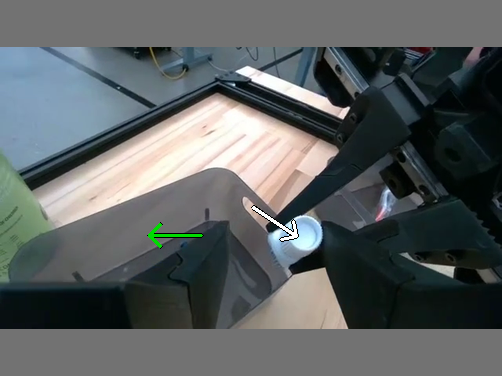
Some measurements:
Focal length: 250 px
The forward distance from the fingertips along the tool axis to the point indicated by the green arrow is 140 millimetres.
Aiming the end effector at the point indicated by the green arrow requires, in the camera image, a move down.
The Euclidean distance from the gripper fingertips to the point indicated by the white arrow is 9 millimetres.
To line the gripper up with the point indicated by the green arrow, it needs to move 121 millimetres to the left.
